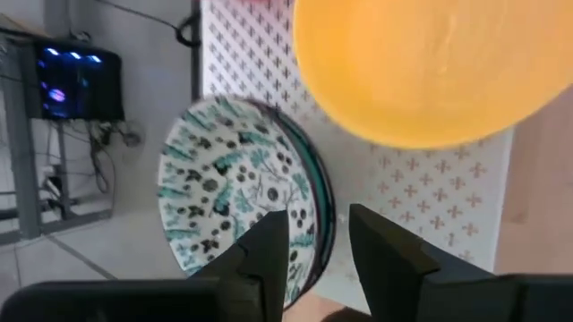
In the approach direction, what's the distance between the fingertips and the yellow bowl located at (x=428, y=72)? 65 millimetres
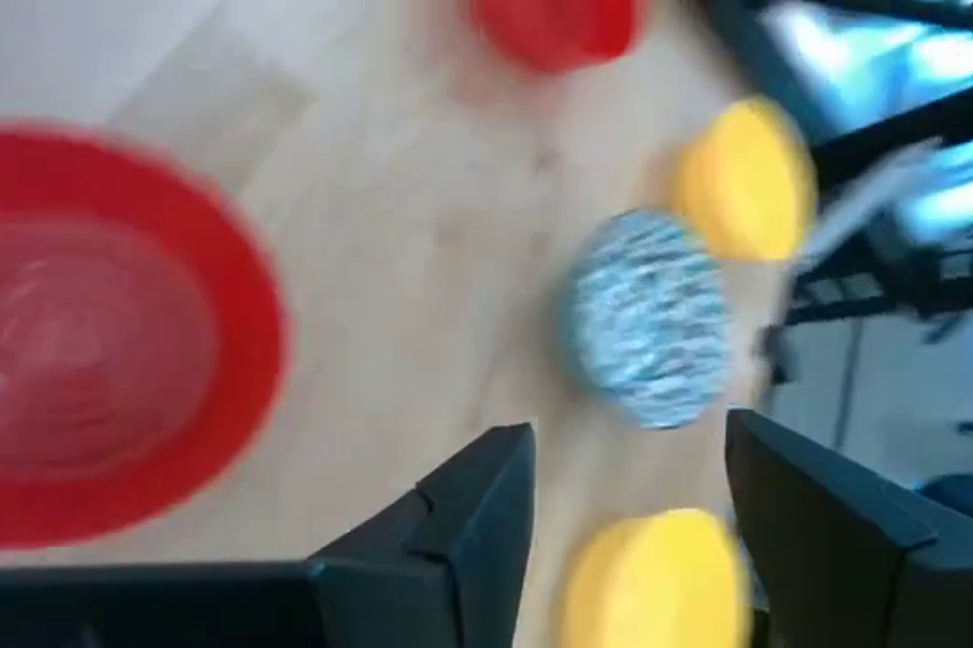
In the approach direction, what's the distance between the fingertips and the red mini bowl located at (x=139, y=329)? 97 millimetres
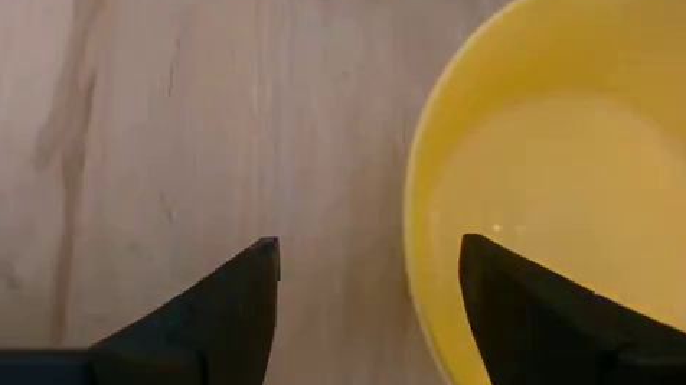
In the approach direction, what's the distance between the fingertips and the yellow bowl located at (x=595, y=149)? 39 millimetres
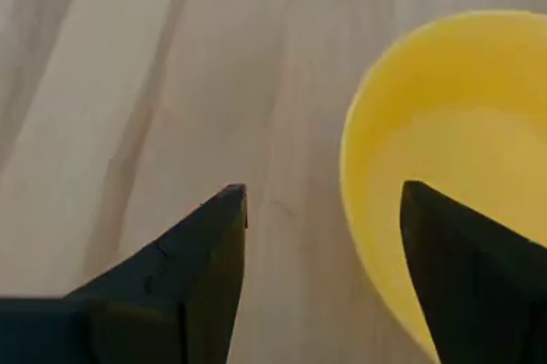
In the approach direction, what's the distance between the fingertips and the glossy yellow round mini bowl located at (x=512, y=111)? 82 millimetres
